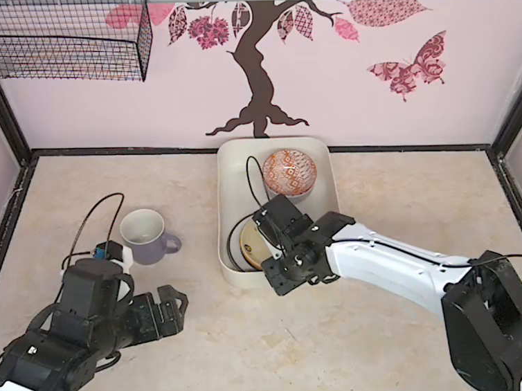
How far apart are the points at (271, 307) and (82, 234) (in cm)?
49.1
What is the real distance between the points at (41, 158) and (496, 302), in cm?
104.6
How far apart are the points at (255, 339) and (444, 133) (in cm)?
74.7
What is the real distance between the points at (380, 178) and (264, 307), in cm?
43.8
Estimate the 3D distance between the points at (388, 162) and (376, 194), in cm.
10.9
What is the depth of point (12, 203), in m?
1.195
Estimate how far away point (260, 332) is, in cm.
93.3
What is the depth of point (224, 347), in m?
0.922
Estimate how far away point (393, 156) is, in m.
1.224
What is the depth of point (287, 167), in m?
1.127
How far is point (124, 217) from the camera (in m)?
1.002
